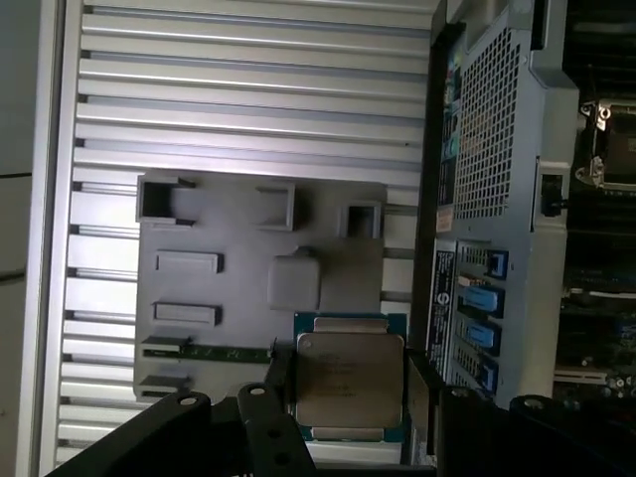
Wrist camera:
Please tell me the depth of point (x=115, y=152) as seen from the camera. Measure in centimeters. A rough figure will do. ~36 cm
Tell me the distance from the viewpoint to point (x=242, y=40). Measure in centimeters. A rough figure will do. ~35 cm
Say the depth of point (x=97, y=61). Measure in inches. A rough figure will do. ~14 in
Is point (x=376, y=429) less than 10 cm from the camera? No
